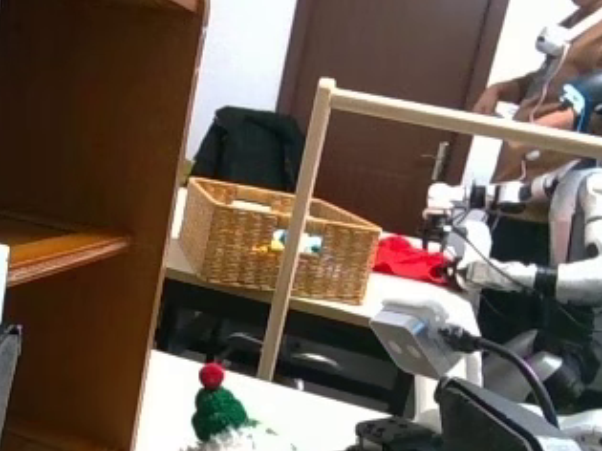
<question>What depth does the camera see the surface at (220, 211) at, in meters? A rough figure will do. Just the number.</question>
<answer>1.22</answer>
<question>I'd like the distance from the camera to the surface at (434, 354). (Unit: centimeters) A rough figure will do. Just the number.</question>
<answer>44</answer>
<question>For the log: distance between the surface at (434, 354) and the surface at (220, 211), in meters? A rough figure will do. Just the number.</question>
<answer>0.81</answer>
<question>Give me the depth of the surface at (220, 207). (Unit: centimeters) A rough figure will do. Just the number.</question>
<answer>121</answer>
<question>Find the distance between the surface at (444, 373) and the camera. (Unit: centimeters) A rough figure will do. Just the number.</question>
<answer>44</answer>
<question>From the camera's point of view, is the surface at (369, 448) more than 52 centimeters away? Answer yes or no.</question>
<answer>No.</answer>
